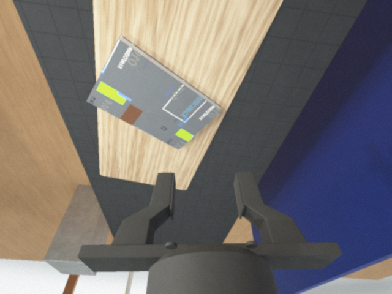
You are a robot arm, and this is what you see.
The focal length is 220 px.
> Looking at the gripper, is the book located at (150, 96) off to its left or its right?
Left.
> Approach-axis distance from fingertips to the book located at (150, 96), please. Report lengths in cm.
Around 27.5cm.
